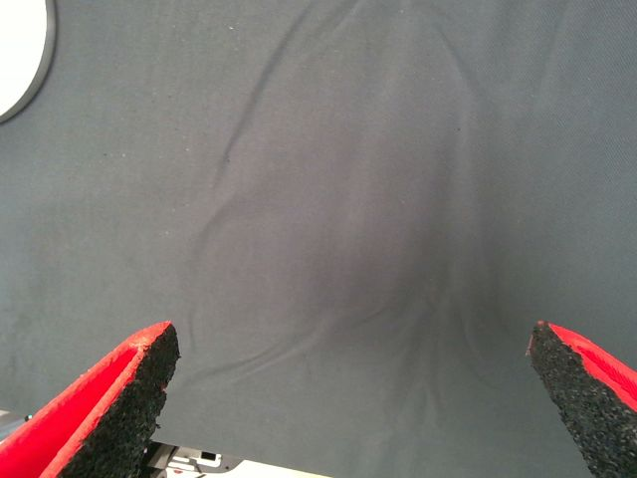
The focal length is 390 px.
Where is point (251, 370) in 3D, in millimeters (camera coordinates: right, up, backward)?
(-45, -81, -250)

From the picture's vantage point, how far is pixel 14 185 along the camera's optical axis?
224 millimetres

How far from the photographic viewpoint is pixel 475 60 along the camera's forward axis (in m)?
0.201

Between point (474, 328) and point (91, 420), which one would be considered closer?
point (91, 420)

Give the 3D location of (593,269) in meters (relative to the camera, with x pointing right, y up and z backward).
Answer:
(0.164, -0.014, -0.228)

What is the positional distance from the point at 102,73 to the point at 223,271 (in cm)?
12.7

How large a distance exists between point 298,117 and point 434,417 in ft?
0.688

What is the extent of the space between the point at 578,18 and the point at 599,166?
0.258 ft

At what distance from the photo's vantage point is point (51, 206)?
22.6 centimetres

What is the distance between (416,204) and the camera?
22.0cm

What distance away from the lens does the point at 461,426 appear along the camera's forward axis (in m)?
0.255

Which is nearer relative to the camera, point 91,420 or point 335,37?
point 91,420

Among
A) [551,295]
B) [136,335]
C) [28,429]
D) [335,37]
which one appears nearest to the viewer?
[28,429]

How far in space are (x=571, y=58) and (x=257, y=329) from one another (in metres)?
0.233

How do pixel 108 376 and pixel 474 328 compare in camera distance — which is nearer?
pixel 108 376

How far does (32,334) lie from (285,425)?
17.8cm

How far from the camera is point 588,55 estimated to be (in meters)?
0.199

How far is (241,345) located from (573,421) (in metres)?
0.197

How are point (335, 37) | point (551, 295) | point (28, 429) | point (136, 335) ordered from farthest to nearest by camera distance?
point (551, 295)
point (335, 37)
point (136, 335)
point (28, 429)

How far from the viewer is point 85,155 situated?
0.218m

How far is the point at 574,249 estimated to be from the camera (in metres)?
0.225

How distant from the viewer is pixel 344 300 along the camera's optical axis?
23.6 cm

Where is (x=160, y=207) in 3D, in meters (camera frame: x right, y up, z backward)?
(-0.093, 0.023, -0.224)
